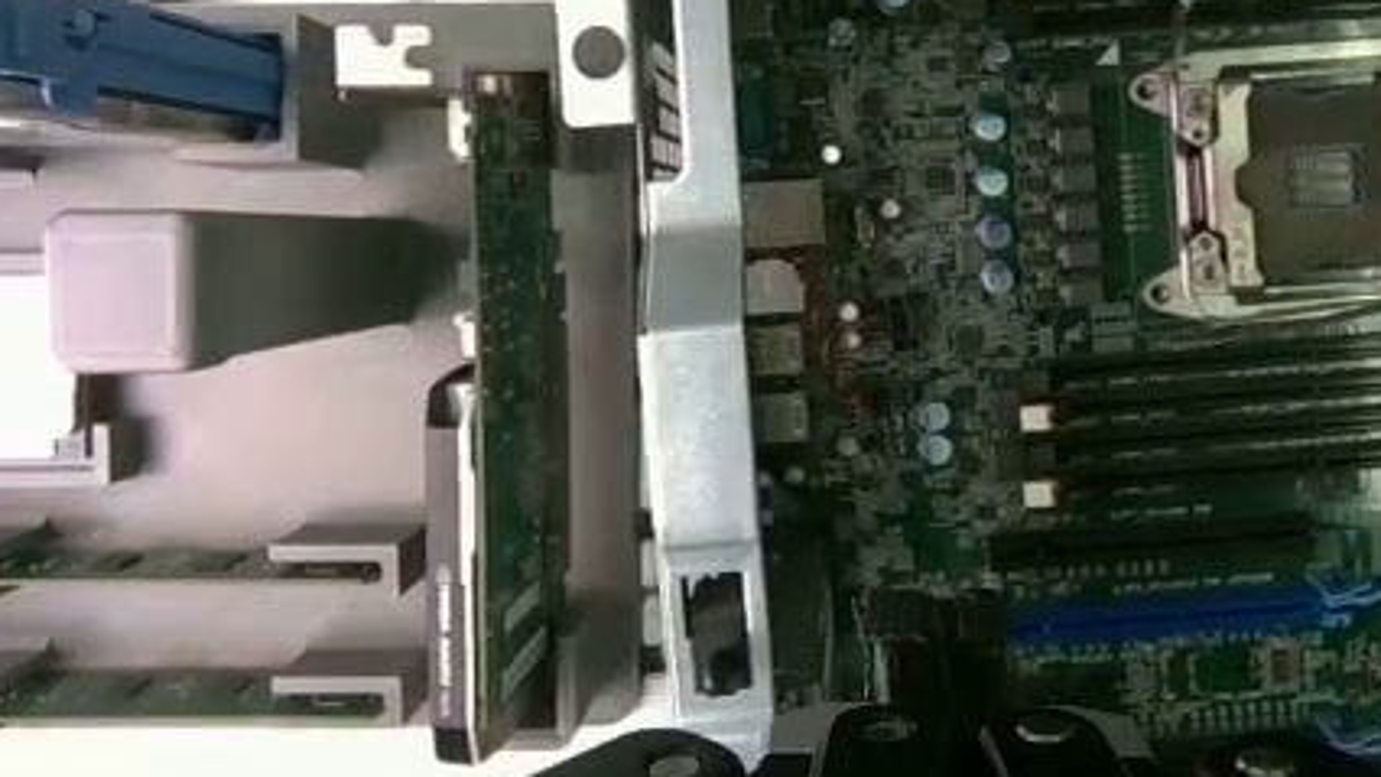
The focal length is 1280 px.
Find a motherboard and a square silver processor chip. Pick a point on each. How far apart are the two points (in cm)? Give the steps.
Motherboard: pixel (1285, 255), depth ≈ 35.2 cm
Square silver processor chip: pixel (1320, 154), depth ≈ 35.2 cm
Difference across the image ≈ 3.0 cm
Depth difference = 35.2 − 35.2 = 0.0 cm
Total distance = √(difference across the image² + depth difference²) = √(3.0² + 0.0²) = 3.0 cm
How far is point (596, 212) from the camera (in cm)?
36.6
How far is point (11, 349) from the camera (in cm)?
34.9
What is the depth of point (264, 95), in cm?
32.1
